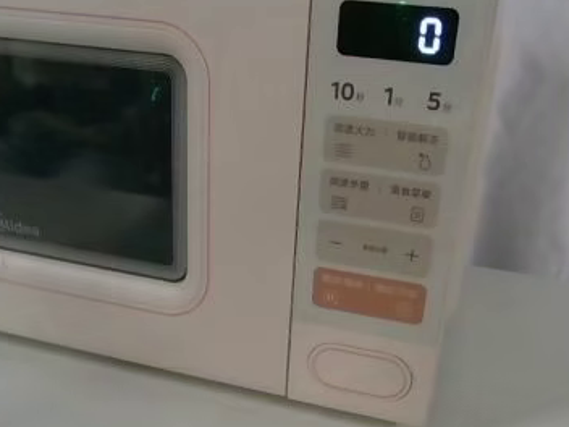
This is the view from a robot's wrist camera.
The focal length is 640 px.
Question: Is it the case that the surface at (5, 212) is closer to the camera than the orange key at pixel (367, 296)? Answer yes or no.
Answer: No

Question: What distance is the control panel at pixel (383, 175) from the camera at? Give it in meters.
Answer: 0.307 m

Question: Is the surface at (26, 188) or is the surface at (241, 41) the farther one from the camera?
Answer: The surface at (26, 188)

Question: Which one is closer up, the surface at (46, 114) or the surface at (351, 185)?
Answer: The surface at (351, 185)

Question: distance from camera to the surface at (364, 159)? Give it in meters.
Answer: 0.308 m

